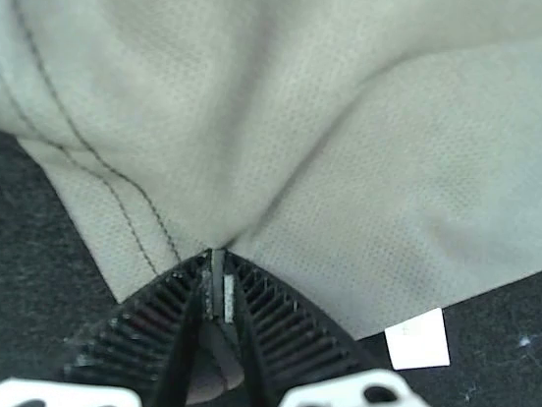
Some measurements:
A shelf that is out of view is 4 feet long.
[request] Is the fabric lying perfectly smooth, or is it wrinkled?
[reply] The fabric is wrinkled, with creases running up from where it is pinched.
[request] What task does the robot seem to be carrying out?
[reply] It seems to be handling a piece of fabric, perhaps to fold or move it.
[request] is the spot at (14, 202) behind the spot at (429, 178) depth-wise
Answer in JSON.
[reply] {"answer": false}
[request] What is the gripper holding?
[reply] The gripper is pinching a piece of light beige or grey fabric with dark stitching.
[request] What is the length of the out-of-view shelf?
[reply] The shelf is 4 feet long.
